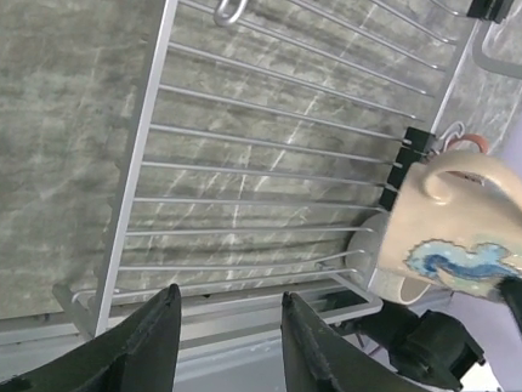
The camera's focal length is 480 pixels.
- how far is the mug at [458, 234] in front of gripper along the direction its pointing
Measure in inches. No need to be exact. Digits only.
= 6
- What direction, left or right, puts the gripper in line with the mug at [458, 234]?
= right
